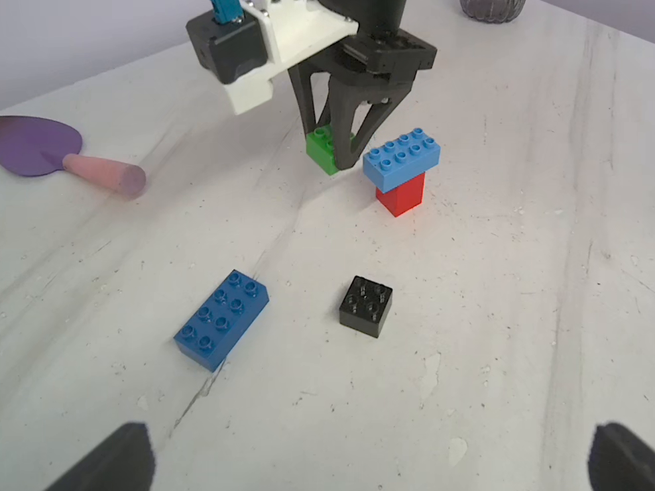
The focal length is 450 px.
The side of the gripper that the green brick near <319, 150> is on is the left.
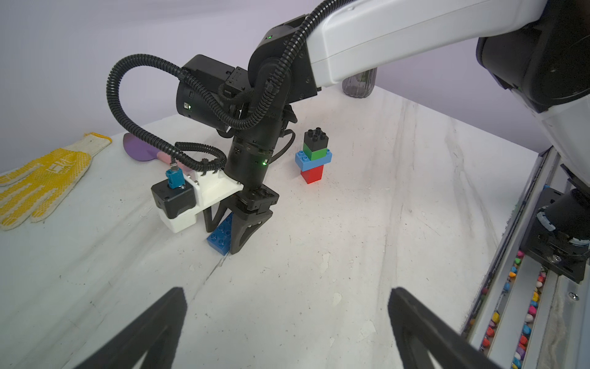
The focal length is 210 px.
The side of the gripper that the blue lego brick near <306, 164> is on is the right.
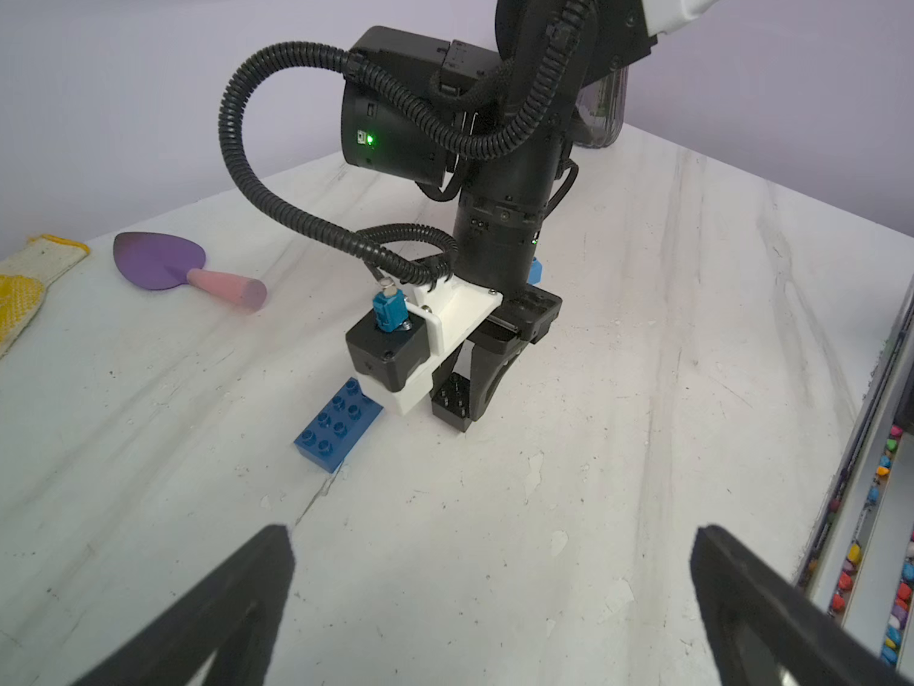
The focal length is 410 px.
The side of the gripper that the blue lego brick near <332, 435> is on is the left.
